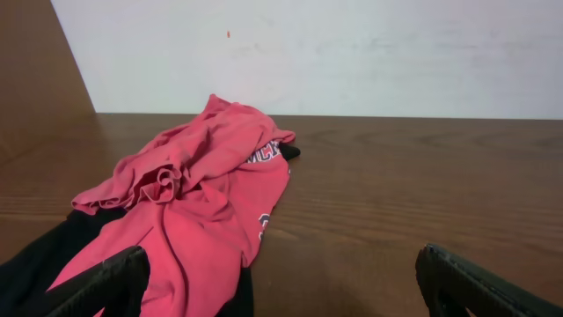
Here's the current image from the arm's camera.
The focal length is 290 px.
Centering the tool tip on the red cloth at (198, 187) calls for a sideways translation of 9.6 centimeters left.
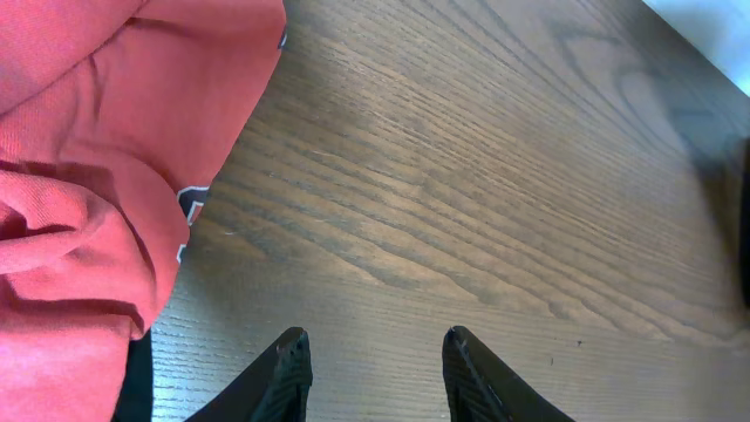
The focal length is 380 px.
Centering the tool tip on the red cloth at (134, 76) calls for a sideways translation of 10.8 centimeters left.
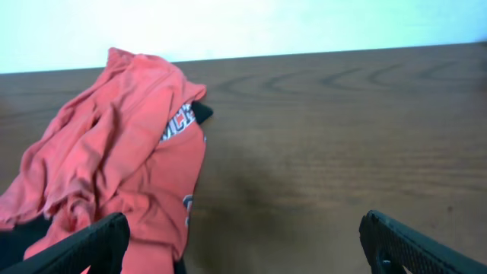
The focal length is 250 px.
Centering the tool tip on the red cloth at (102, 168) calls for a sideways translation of 17.1 centimeters left.
